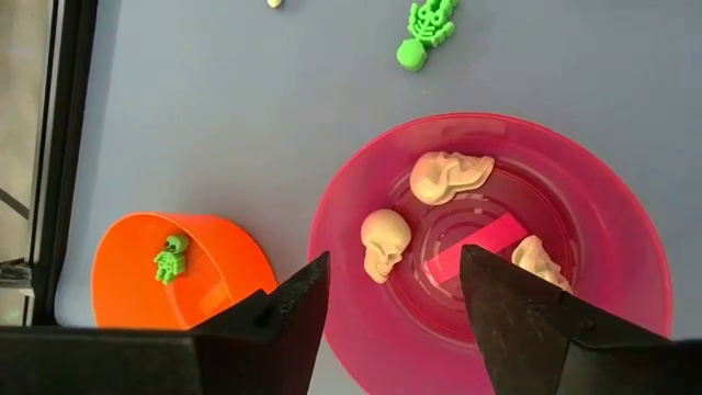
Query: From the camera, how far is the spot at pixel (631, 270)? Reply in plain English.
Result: The distance from the camera to the spot at pixel (631, 270) comes out to 0.112 m.
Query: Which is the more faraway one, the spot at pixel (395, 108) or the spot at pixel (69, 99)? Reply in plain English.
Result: Between the spot at pixel (395, 108) and the spot at pixel (69, 99), the more distant from the lens is the spot at pixel (69, 99).
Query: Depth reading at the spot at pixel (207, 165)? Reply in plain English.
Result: Along the camera's viewing axis, the spot at pixel (207, 165) is 0.223 m out.
